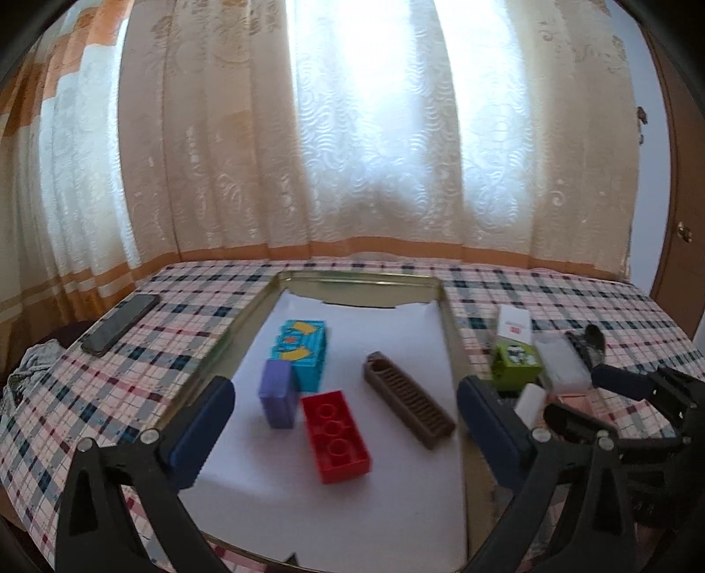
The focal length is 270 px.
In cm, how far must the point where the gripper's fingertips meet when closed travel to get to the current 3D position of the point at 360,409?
8.7

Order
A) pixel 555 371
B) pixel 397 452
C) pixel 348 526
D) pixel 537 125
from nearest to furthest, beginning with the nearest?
pixel 348 526
pixel 397 452
pixel 555 371
pixel 537 125

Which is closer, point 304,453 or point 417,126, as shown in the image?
point 304,453

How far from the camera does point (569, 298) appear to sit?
345mm

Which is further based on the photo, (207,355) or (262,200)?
(262,200)

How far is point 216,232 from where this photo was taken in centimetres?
49.6

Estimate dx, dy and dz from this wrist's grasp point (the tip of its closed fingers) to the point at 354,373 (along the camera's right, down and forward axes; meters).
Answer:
(0.009, 0.030, 0.105)

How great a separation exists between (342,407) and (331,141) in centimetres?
38.6

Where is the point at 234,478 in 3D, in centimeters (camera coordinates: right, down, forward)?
(-7.5, 12.1, 14.4)

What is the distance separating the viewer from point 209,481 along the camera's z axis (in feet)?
0.46

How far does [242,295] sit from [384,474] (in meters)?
0.32

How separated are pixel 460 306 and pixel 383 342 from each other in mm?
139

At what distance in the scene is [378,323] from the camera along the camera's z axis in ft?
0.99

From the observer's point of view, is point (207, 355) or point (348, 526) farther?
point (207, 355)

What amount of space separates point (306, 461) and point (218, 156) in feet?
1.63

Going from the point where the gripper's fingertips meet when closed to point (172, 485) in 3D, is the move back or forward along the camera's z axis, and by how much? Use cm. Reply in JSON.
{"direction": "back", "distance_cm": 7.9}

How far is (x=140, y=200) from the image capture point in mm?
430

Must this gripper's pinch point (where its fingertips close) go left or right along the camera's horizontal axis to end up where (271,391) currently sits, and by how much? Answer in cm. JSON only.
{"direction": "left", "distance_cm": 4.9}

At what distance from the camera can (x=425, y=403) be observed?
185mm

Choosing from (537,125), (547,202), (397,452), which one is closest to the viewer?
(397,452)

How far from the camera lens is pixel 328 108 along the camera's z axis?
0.35 meters

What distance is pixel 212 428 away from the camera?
81 millimetres

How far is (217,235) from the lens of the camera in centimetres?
49.9

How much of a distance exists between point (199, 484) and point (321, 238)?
41.8 cm

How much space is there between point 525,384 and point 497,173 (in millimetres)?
346

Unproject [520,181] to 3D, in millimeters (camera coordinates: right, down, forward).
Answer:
(300, -205, 356)

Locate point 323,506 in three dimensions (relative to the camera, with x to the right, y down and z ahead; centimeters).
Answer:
(-1.3, 12.6, 13.1)
